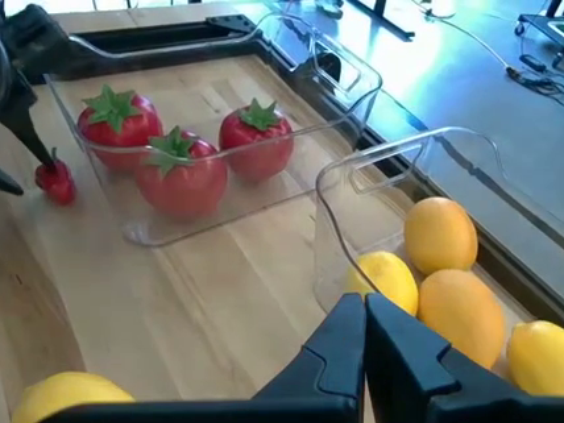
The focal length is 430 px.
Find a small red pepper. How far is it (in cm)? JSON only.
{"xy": [53, 182], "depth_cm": 35.5}
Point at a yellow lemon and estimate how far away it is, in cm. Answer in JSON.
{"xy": [554, 369], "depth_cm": 28.2}
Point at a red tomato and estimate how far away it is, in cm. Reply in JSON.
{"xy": [117, 119], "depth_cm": 35.4}
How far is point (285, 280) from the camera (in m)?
0.351
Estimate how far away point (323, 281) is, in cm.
35.4
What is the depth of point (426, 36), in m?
3.154
